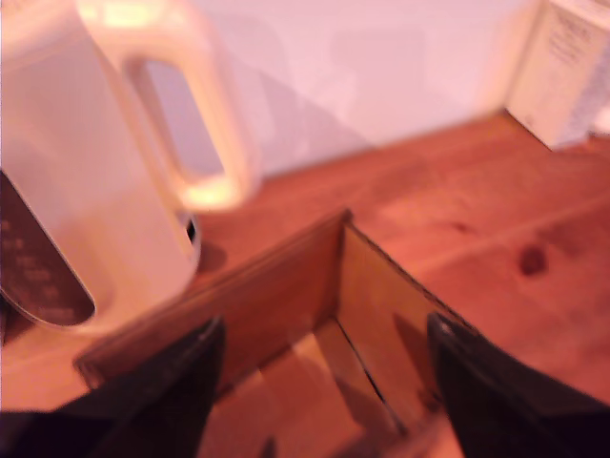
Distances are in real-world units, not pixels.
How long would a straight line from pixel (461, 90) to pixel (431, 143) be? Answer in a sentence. The distance is about 7.4 cm.
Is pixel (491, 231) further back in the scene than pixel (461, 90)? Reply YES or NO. NO
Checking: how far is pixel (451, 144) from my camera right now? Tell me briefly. Approximately 56.7 cm.
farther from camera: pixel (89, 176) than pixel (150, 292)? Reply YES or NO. NO
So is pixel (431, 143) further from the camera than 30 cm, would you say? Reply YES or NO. YES
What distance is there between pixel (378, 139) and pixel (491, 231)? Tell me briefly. Roughly 18.3 cm.
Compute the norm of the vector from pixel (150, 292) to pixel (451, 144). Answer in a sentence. I'd say 41.7 cm.
